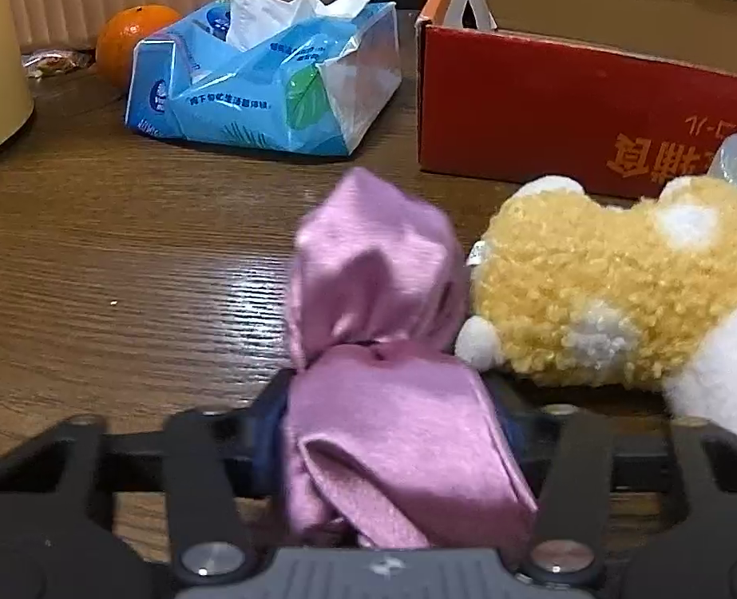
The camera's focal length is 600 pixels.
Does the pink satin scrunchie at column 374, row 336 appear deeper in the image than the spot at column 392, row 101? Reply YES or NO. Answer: NO
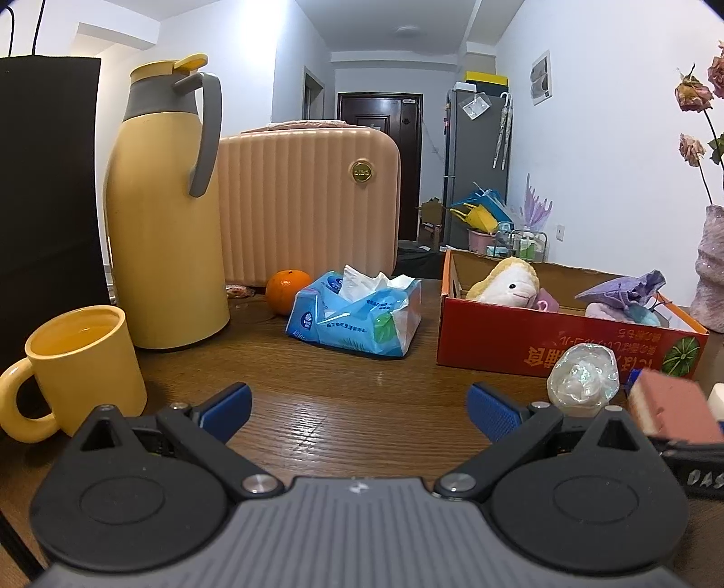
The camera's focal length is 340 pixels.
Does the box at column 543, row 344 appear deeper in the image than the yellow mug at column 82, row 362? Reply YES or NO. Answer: YES
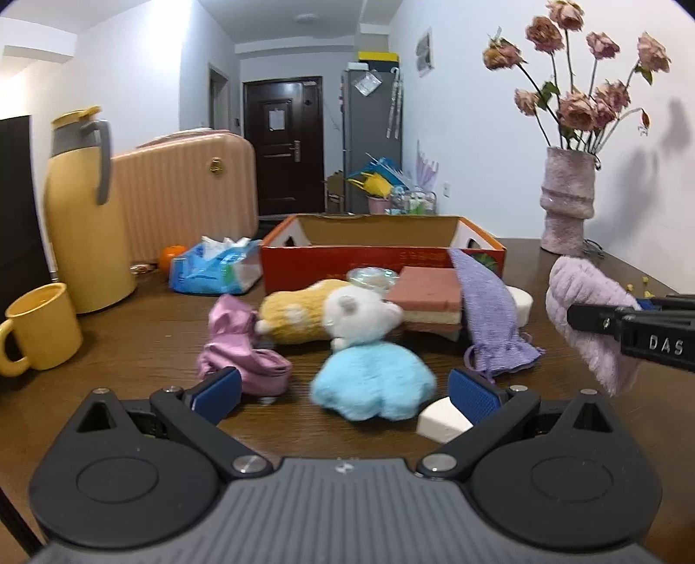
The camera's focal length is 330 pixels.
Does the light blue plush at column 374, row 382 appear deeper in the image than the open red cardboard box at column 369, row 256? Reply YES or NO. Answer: NO
